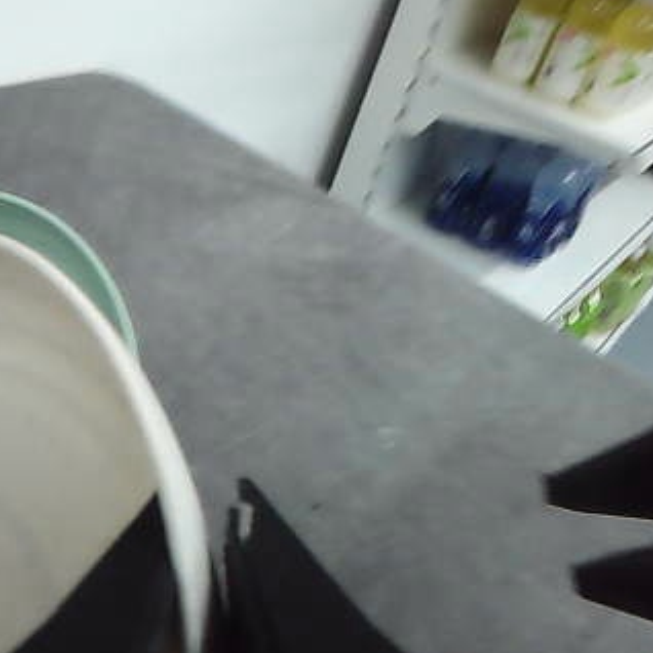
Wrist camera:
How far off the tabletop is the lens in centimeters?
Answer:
38.5 cm
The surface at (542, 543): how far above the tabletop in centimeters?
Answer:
0.0 cm
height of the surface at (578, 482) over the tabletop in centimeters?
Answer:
19.8 cm
